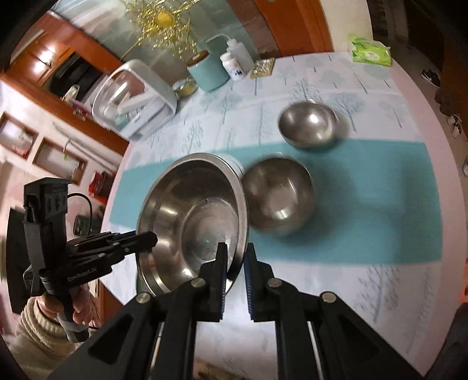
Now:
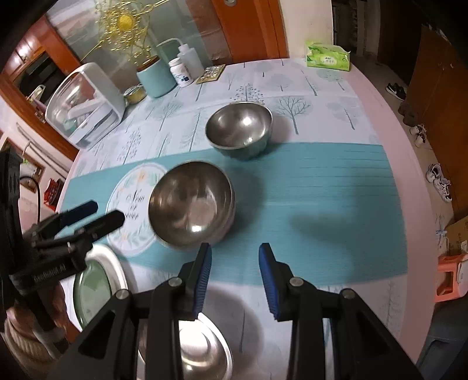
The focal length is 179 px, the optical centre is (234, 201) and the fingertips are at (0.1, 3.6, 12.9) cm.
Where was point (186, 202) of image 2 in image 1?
[268, 192]
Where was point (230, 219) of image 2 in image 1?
[310, 207]
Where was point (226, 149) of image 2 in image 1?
[299, 144]
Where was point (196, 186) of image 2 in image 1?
[279, 178]
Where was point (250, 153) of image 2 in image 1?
[319, 148]
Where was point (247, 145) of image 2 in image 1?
[317, 141]
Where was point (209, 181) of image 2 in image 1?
[290, 174]
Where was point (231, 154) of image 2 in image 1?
[302, 148]
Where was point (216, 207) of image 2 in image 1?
[296, 197]
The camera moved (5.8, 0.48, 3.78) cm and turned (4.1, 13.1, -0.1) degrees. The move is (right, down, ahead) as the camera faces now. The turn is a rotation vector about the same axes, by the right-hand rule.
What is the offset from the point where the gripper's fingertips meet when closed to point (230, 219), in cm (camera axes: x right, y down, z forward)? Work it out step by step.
Same point in image 1: (310, 207)
Lens distortion: too large to triangulate
Estimated depth ~ 20.1 cm
Right of the camera = (x - centre x) * depth / focal length = (230 - 234) * 20.1 / 179 = -0.4 cm
Down from the camera = (y - centre y) * depth / focal length = (219 - 201) * 20.1 / 179 = 2.0 cm
From the fingertips = (right, down, depth) - fingertips = (-0.4, 2.0, 20.1) - (0.1, 3.6, 12.9) = (-0.5, -1.6, 7.2) cm
Is that point where the fingertips would close? no
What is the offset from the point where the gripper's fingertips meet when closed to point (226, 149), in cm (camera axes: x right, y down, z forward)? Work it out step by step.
Same point in image 1: (299, 144)
Lens distortion: too large to triangulate
Estimated depth ~ 24.2 cm
Right of the camera ~ -1.2 cm
Down from the camera ~ -7.3 cm
From the fingertips = (right, down, depth) - fingertips = (-1.2, -7.3, 24.2) - (0.1, 3.6, 12.9) = (-1.3, -10.9, 11.3) cm
Is that point where the fingertips would close? no
